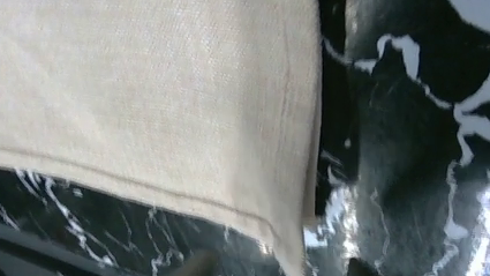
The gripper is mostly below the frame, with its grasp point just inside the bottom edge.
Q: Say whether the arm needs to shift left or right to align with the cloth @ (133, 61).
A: Left.
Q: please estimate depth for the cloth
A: Roughly 147 mm.
